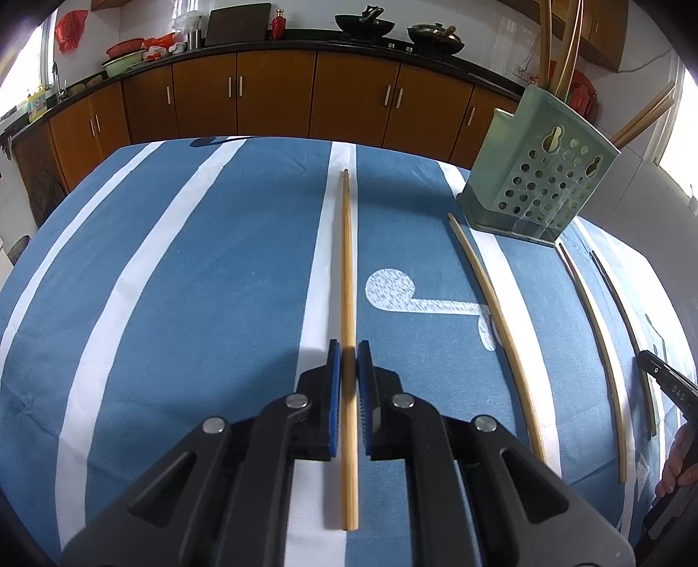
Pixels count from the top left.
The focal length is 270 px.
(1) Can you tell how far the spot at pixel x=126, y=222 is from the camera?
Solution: around 167 millimeters
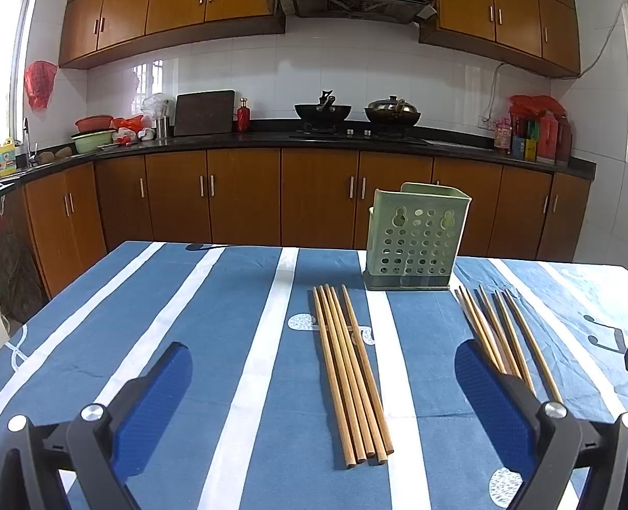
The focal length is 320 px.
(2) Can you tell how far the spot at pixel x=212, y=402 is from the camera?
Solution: around 253 millimeters
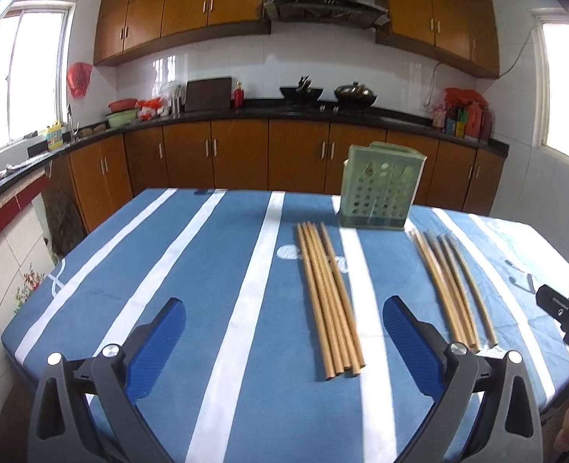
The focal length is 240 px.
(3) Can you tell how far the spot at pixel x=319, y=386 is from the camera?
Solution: around 172 millimeters
